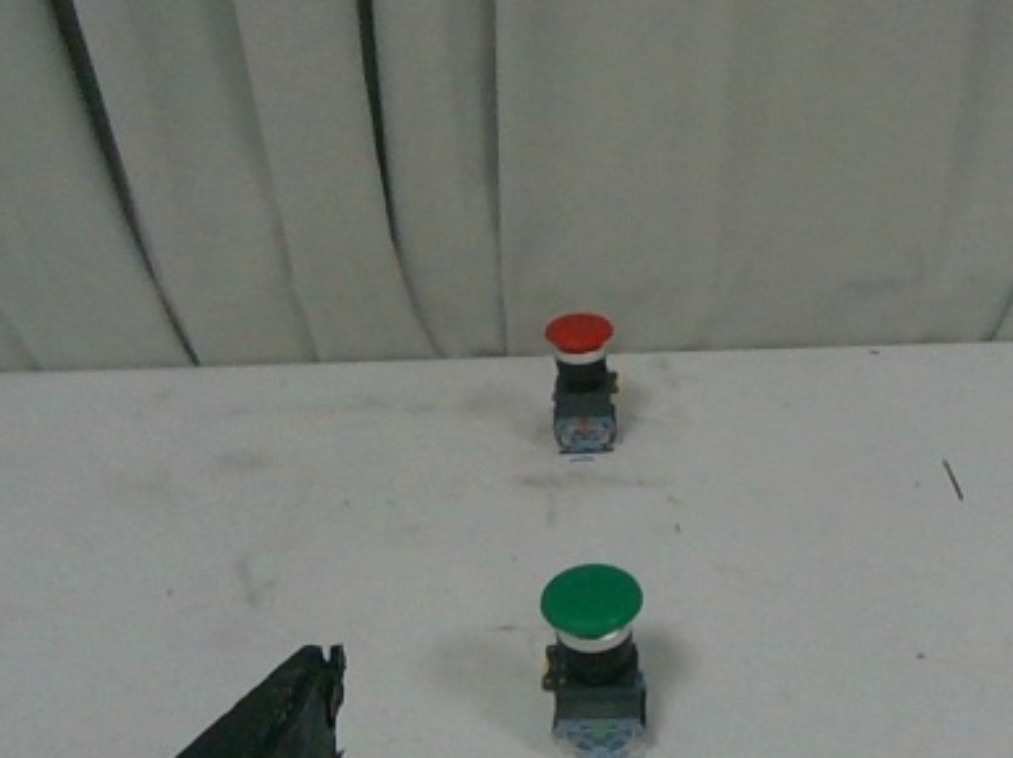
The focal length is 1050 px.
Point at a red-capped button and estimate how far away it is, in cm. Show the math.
Position in the image: (578, 331)
Edges: (547, 334), (612, 334)
Size in pixels = 612 − 547 = 65 px
Actual size ≈ 3.6 cm
Distance = focal length × actual size ÷ size in pixels = 1050 × 3.6 ÷ 65 = 58.2 cm
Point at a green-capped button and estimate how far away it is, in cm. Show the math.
Position in the image: (591, 601)
Edges: (541, 601), (641, 601)
Size in pixels = 641 − 541 = 100 px
Actual size ≈ 3.7 cm
Distance = focal length × actual size ÷ size in pixels = 1050 × 3.7 ÷ 100 = 38.9 cm
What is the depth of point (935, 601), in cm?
49.6
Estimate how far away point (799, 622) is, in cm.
48.5
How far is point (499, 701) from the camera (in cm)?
44.8
